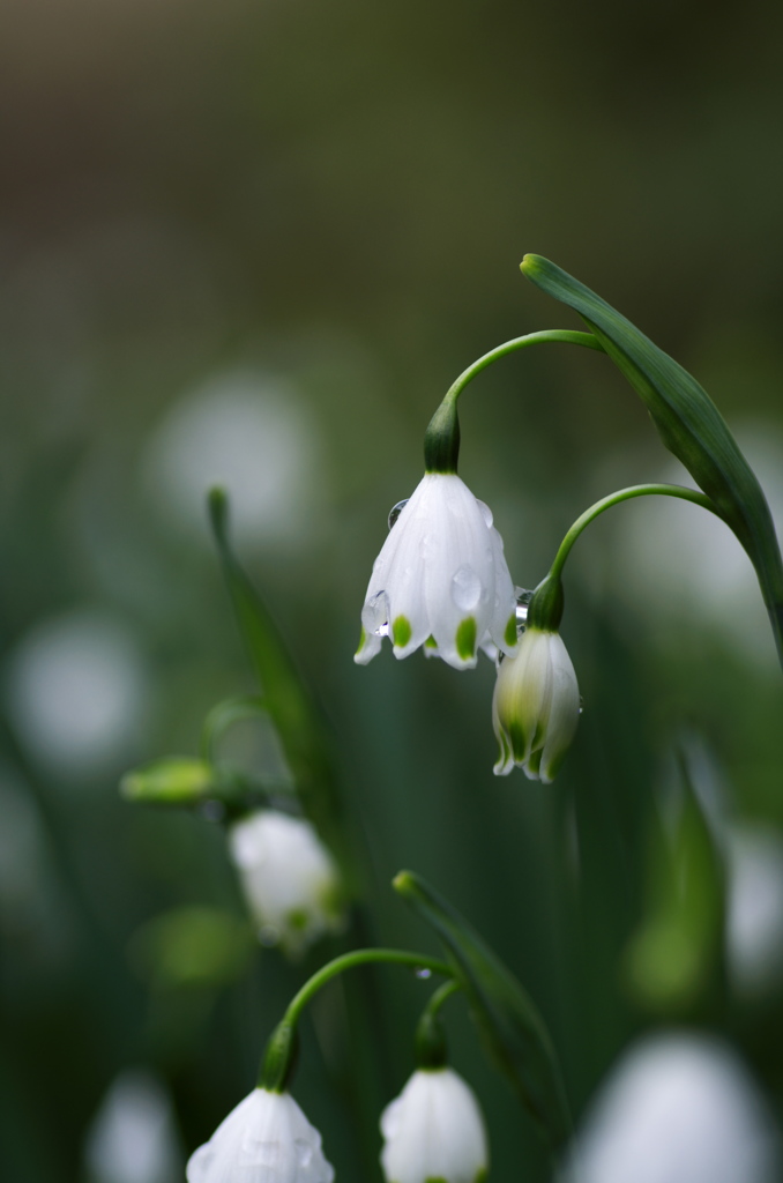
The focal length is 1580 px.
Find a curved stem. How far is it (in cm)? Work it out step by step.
Location: (359, 961)
Edges: (289, 1003), (445, 962)
Size in pixels = sqrt((445 - 289)^2 + (1003 - 962)^2) = 161 px
Real size: about 1.5 cm
Depth = focal length * real size / size in pixels = 1580 * 1.5 / 161 = 14.7 cm
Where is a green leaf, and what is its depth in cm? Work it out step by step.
Location: (283, 691)
Edges: (211, 489), (347, 861)
Size in pixels = sqrt((347 - 211)^2 + (861 - 489)^2) = 396 px
Real size: about 4.3 cm
Depth = focal length * real size / size in pixels = 1580 * 4.3 / 396 = 17.2 cm
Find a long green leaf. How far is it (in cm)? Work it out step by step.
Location: (498, 1011)
Edges: (408, 871), (569, 1136)
Size in pixels = sqrt((569 - 408)^2 + (1136 - 871)^2) = 310 px
Real size: about 2.8 cm
Depth = focal length * real size / size in pixels = 1580 * 2.8 / 310 = 14.3 cm
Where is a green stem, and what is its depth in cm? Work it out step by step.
Location: (553, 586)
Edges: (528, 609), (684, 486)
Size in pixels = sqrt((684 - 528)^2 + (609 - 486)^2) = 199 px
Real size: about 1.7 cm
Depth = focal length * real size / size in pixels = 1580 * 1.7 / 199 = 13.5 cm
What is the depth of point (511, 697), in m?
0.14
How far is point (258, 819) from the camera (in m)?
0.19
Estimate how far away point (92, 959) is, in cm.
22.9
